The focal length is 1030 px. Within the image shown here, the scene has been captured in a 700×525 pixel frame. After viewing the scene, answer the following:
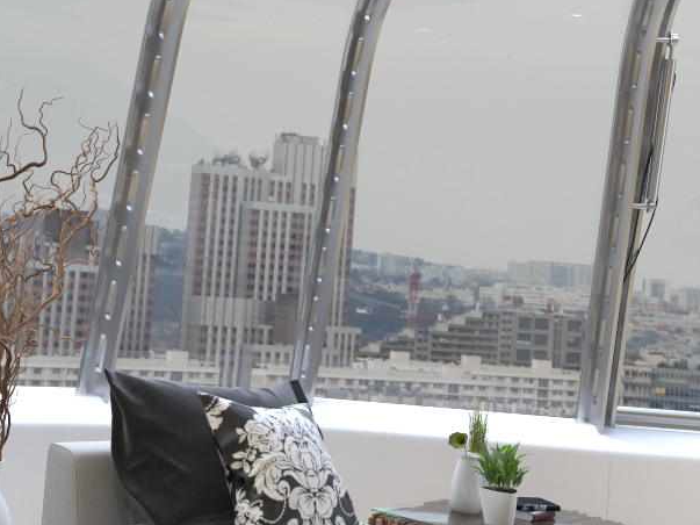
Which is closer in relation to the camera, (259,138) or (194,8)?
(194,8)

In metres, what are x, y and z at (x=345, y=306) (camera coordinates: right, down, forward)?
(-0.03, 0.26, 6.08)

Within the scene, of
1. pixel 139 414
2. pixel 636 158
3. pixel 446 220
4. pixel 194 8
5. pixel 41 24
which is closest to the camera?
pixel 139 414

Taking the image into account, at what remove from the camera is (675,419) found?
6055 mm

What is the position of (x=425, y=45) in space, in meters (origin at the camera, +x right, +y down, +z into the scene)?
(0.41, -1.20, 5.71)

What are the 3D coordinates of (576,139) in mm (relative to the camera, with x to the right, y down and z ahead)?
(1252, -683, 5840)

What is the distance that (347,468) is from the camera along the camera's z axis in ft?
18.7

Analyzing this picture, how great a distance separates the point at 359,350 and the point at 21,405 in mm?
2046

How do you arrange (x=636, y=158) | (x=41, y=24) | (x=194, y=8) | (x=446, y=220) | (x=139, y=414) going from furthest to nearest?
(x=446, y=220), (x=636, y=158), (x=194, y=8), (x=41, y=24), (x=139, y=414)

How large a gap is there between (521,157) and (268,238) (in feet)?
4.89

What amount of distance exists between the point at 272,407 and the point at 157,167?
1.73 m

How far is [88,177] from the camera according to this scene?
203 inches

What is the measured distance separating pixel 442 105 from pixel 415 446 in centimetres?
189

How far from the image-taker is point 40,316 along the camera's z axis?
17.2ft

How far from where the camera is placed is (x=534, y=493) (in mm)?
5702

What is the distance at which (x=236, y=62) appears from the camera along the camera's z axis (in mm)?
5387

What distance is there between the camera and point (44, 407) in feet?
16.5

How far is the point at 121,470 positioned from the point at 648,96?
11.5 ft

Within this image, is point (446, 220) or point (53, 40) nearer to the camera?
point (53, 40)

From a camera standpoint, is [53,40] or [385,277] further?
[385,277]

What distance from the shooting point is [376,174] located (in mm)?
5895

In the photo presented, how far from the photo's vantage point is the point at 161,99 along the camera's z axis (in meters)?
4.97

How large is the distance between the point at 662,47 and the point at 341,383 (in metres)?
2.59
